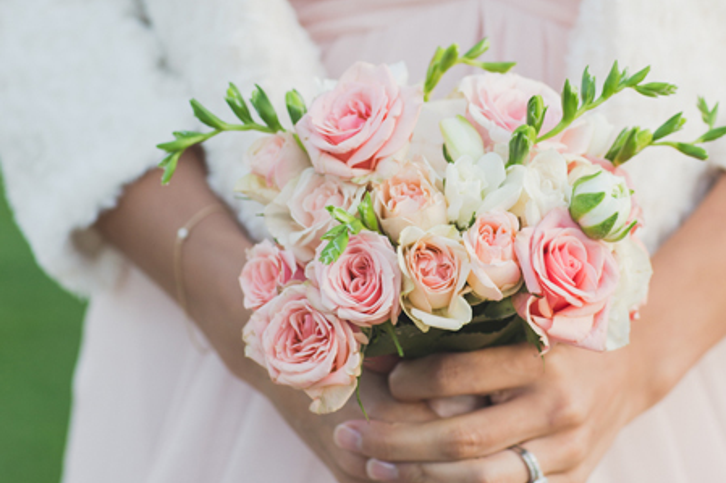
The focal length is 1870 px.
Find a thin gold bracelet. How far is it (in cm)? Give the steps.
Location: (178, 259)
Opposite edges: (193, 343), (201, 207)
Size in pixels = √((201 − 193)² + (343 − 207)²) = 136 px
True size ≈ 7.0 cm
Depth = focal length × true size / size in pixels = 1870 × 7.0 / 136 = 96.2 cm
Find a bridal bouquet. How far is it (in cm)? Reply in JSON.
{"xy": [437, 244], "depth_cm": 78.4}
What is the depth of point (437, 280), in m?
0.783
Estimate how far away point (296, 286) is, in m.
0.806
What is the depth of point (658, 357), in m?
0.947
